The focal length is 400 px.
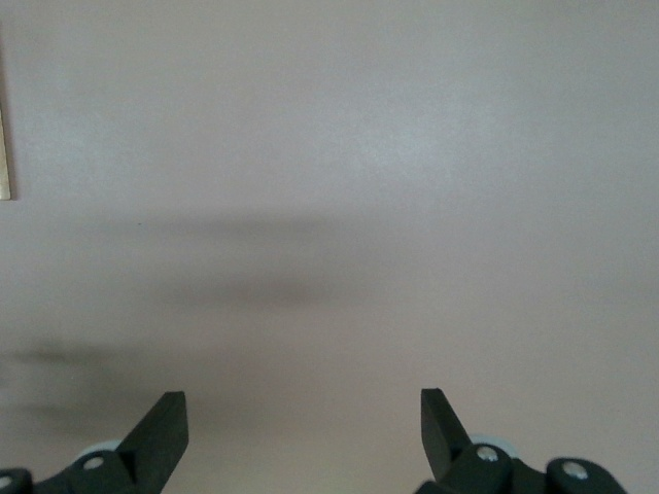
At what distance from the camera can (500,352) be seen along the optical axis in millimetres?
601

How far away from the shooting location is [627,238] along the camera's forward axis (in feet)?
1.862

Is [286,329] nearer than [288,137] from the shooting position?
No

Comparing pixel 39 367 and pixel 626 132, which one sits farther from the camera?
pixel 39 367

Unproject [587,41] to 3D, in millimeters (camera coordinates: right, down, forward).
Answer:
(339, -275, 523)

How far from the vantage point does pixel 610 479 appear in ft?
0.297

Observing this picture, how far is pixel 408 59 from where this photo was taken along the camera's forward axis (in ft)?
1.746

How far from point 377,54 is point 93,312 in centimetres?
56.1

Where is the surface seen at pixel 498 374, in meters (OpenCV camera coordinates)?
(0.256, 0.192, 0.607)

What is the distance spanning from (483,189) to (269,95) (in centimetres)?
32.6

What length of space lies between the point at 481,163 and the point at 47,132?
611 millimetres

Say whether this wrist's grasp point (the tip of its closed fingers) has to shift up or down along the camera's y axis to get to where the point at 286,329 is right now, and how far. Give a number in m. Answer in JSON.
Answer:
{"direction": "down", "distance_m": 0.063}

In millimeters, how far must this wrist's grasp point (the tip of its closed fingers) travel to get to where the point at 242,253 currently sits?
440

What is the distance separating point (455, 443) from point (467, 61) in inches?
21.20

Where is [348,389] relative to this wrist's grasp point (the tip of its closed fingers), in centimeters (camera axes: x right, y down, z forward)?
(3.6, 15.9, 45.3)

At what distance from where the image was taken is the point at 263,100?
1.789ft

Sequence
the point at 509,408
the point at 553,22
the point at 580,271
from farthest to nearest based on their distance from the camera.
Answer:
the point at 509,408
the point at 580,271
the point at 553,22

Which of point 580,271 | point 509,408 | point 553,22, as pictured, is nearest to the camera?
point 553,22

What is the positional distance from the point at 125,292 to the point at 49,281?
0.378 feet

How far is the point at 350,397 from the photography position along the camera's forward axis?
0.619 m

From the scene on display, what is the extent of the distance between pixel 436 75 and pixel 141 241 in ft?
1.568

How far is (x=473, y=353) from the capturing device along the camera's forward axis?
1.977 feet

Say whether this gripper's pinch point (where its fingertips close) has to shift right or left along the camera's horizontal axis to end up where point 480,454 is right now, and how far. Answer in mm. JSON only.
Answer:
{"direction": "right", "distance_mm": 50}

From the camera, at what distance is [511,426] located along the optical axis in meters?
0.622

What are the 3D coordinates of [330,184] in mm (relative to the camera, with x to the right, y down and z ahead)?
(-3, -90, 563)

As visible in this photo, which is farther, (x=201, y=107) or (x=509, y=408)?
(x=509, y=408)

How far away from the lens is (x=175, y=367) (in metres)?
0.616
